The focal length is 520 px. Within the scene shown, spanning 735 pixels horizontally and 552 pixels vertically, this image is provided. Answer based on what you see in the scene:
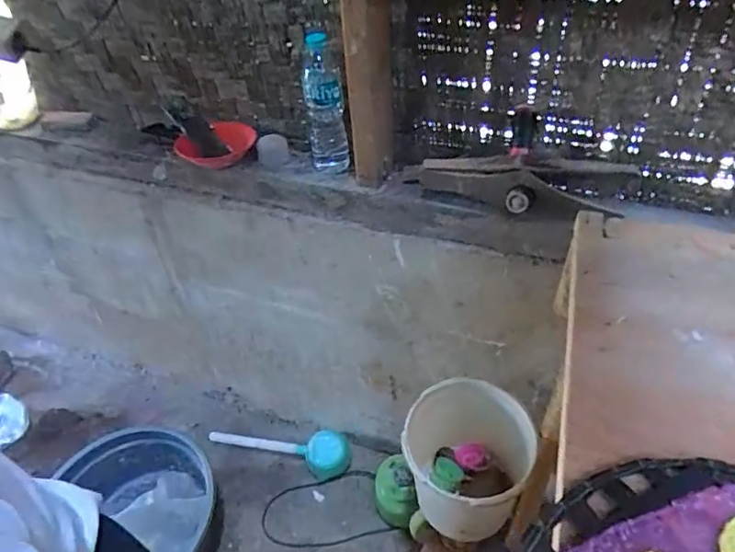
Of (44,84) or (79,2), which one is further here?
(44,84)

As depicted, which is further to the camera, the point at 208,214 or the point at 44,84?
the point at 44,84

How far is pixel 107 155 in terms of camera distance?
3.748 feet

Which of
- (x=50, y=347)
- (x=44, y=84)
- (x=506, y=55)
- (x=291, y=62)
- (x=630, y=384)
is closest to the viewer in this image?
(x=630, y=384)

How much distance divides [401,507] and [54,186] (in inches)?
43.03

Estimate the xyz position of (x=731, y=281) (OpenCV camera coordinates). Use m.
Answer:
(0.369, 0.005, 0.530)

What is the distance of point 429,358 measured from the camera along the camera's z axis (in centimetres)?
105.3

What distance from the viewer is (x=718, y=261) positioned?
55.0 centimetres

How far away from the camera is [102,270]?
135.2 cm

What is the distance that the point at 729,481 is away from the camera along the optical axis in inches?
15.33

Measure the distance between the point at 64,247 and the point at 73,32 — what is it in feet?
1.72

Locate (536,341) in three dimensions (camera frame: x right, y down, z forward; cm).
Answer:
(29.9, 11.6, 92.9)

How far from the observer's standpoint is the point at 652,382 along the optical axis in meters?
0.47

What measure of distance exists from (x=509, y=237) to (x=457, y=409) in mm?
387

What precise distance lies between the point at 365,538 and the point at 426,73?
1047mm

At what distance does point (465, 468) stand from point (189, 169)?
32.64 inches

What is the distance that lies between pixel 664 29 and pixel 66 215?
1266 millimetres

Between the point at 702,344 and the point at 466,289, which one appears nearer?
the point at 702,344

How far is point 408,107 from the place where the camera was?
2.800 feet

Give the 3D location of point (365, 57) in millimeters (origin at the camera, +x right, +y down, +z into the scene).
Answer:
(-3, -312, 749)

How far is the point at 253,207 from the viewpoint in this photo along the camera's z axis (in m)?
1.02

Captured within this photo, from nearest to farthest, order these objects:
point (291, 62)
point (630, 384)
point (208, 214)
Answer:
point (630, 384) < point (291, 62) < point (208, 214)

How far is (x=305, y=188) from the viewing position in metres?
0.98
